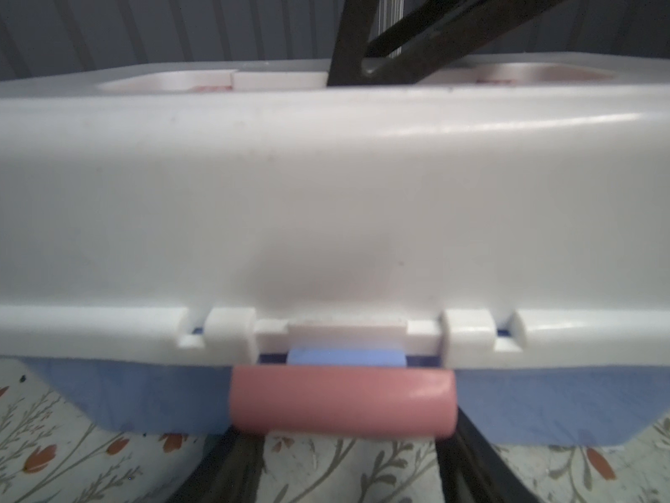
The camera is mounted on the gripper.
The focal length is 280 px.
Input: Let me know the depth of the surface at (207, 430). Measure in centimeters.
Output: 12.4cm
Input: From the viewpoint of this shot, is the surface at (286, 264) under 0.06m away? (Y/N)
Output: N
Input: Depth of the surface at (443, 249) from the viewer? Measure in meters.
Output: 0.066m
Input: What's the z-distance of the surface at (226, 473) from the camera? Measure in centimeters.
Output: 6.7cm
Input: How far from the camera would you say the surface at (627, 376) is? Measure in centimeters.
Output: 8.1cm
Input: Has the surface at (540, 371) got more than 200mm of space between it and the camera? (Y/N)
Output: N
